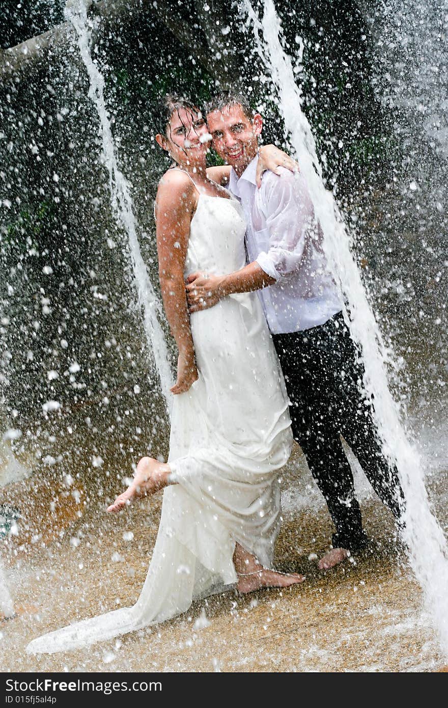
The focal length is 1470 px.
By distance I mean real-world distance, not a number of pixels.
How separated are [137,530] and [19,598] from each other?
1176 millimetres

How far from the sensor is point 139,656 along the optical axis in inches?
185

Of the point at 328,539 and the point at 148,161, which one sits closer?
the point at 328,539

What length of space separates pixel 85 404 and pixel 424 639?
33.1 ft

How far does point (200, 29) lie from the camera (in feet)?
39.9

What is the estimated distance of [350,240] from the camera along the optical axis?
13734mm

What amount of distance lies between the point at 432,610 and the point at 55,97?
10525mm

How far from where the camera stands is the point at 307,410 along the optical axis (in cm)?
553

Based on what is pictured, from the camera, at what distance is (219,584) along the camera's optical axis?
18.1 ft

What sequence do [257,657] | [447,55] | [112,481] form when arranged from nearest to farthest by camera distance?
[257,657] < [112,481] < [447,55]

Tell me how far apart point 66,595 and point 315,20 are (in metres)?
8.05

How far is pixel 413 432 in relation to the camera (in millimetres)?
8102

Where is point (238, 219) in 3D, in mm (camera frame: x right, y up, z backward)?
(53, 492, -5355)

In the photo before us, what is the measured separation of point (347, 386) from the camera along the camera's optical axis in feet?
17.5

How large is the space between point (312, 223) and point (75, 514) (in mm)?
3613

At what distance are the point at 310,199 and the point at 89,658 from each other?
1772 millimetres

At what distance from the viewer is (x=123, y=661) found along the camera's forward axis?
467 cm

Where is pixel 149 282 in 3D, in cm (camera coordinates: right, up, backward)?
(-76, 73, -1505)

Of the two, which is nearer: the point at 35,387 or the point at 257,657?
the point at 257,657

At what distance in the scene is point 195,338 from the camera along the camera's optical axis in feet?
17.5

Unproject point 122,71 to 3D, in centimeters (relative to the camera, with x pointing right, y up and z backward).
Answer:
(-98, 274, -1419)

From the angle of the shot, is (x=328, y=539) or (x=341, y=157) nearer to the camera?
(x=328, y=539)

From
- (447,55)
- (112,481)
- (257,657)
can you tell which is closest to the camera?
(257,657)
